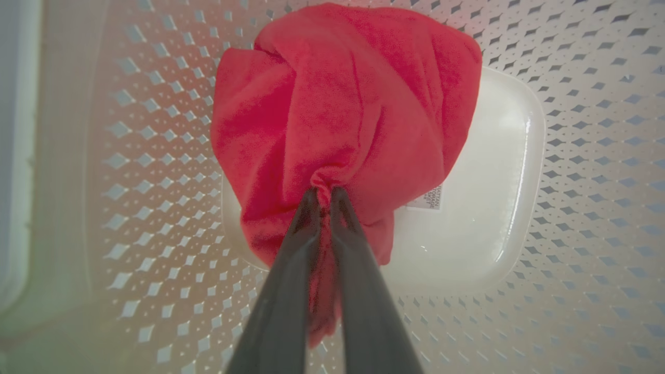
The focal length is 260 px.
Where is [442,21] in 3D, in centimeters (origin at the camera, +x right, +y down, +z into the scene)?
(7.1, -10.1, 16.1)

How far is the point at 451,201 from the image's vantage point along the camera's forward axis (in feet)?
0.730

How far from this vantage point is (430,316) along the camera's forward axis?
0.619 feet

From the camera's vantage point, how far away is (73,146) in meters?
0.092

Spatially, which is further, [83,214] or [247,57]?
[247,57]

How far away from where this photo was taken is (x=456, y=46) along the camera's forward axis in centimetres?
15.8

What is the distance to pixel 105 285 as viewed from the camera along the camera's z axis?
10.1 centimetres

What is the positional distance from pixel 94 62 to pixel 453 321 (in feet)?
0.825

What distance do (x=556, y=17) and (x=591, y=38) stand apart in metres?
0.025

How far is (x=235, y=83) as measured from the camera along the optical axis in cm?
14.5

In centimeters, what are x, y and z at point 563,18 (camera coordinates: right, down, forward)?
(12.8, -8.8, 13.3)

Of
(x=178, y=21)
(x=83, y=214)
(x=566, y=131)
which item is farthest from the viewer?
(x=566, y=131)

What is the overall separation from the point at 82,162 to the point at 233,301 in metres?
0.115

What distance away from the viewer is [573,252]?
16.9 cm

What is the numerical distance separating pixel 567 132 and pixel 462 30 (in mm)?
109

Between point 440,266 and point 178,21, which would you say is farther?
point 440,266

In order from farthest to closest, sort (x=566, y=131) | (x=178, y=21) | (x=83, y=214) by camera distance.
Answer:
1. (x=566, y=131)
2. (x=178, y=21)
3. (x=83, y=214)

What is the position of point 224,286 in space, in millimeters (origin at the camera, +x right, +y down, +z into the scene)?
(-71, 73, 169)

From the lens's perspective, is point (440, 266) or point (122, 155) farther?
point (440, 266)

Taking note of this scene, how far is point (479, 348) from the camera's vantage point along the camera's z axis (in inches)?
6.31

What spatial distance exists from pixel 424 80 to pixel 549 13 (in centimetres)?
7.7

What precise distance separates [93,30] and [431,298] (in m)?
0.257

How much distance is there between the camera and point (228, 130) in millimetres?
139
